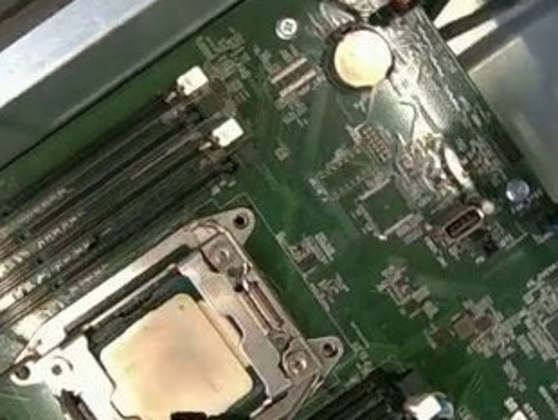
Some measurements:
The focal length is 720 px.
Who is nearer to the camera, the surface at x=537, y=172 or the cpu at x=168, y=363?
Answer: The cpu at x=168, y=363.
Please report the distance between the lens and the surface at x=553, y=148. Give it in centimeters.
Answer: 28.8 cm.
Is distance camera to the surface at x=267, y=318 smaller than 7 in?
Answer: No.
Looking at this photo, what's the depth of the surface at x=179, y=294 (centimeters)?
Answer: 24.5 cm.
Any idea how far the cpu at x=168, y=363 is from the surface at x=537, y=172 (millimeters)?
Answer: 156 mm.
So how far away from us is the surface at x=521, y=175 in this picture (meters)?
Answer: 0.272 m.
